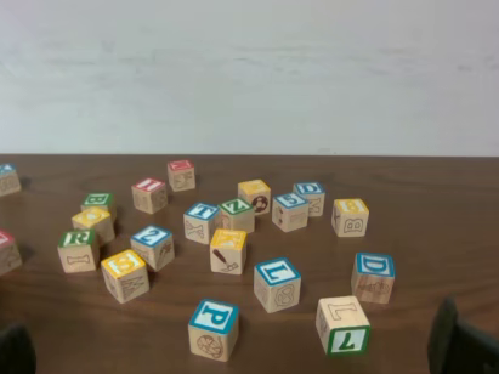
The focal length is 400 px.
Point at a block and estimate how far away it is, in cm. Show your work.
Position in the image: (213, 328)
Edges: (206, 357), (220, 301)
Size in pixels = sqrt((220 - 206)^2 + (357 - 301)^2) = 58 px
Real size ≈ 4.3 cm
Depth = focal length * real size / size in pixels = 400 * 4.3 / 58 = 29.7 cm
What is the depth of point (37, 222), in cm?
46.3
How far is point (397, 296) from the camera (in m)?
0.350
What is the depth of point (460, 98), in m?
0.570
